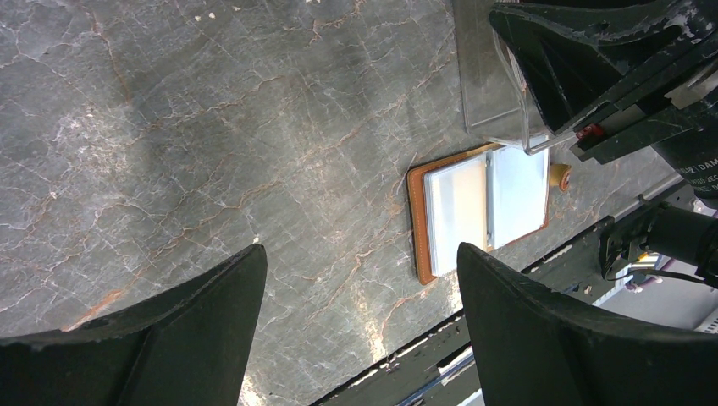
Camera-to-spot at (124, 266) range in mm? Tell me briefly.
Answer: Depth: 208 mm.
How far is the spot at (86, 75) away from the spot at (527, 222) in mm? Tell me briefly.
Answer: approx 348 mm
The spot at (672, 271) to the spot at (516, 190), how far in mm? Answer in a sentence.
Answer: It comes to 372 mm.
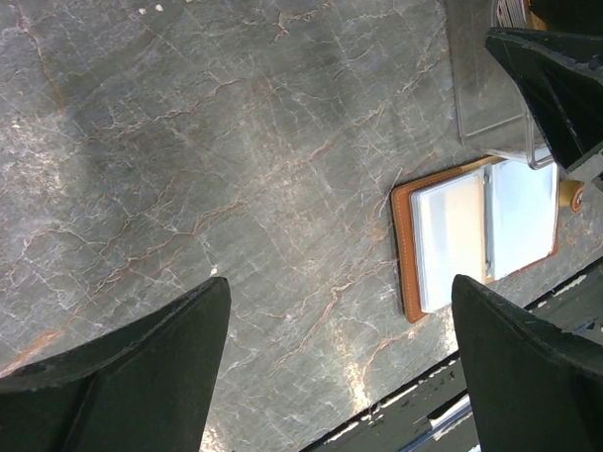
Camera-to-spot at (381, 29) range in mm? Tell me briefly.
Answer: Depth: 239 mm.
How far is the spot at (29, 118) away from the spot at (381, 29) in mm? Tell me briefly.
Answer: approx 180 mm
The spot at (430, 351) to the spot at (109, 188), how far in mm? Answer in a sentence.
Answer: It comes to 257 mm.
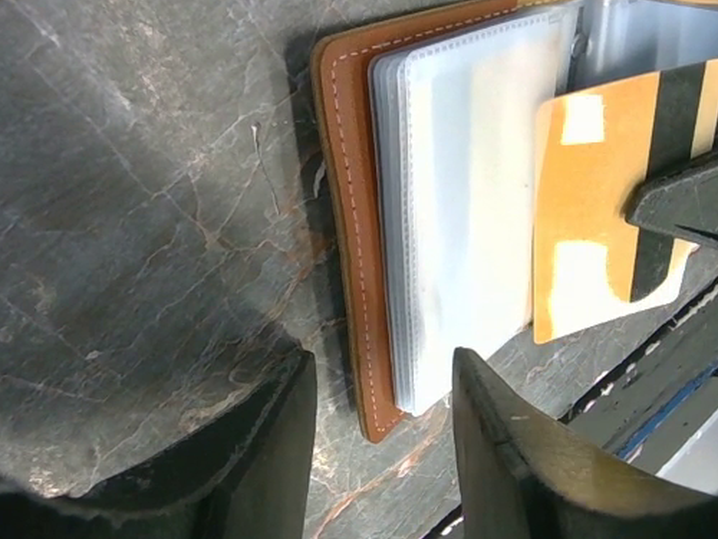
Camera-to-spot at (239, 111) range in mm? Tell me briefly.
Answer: Depth: 117 mm.
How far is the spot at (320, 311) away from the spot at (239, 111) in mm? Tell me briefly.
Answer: approx 52 mm
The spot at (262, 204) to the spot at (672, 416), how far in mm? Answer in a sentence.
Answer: It comes to 288 mm.
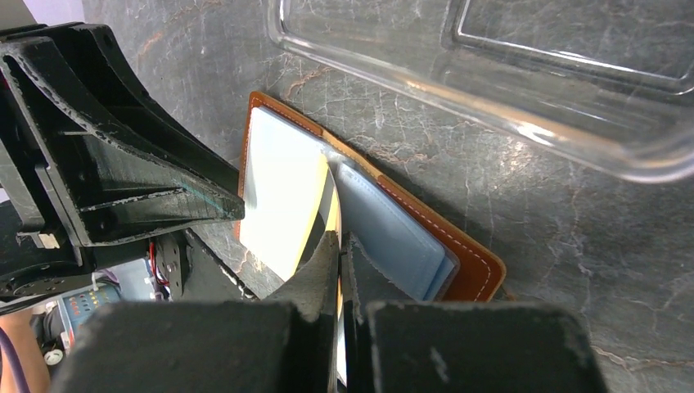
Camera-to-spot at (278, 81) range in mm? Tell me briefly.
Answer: Depth: 189 mm.
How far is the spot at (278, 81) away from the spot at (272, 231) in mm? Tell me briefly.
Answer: approx 84 mm
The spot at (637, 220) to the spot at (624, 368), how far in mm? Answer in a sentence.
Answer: It comes to 43 mm.
